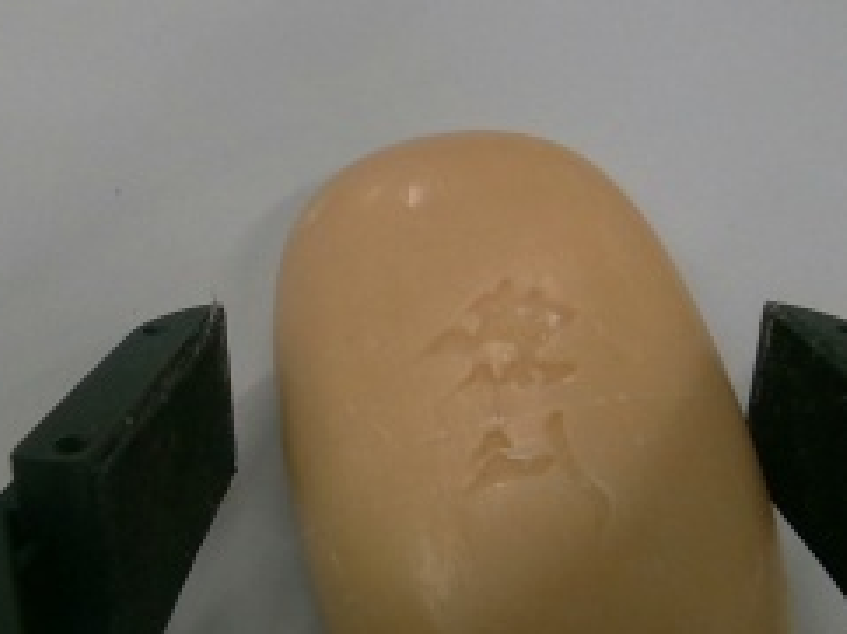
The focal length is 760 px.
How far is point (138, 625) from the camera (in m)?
0.068
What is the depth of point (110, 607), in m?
0.065
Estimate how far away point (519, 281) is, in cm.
9.6
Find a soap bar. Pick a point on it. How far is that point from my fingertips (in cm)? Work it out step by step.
Where the fingertips would meet: pixel (474, 359), depth ≈ 11.4 cm
Soap bar: pixel (537, 516), depth ≈ 8.3 cm
Forward = object depth - fingertip depth = 8.3 - 11.4 = -3.1 cm
Right of the fingertips ≈ 0.4 cm
Down from the fingertips ≈ 1.5 cm
Straight-line distance = √(forward² + right² + down²) = √((-3.1)² + 0.4² + 1.5²) = 3.5 cm
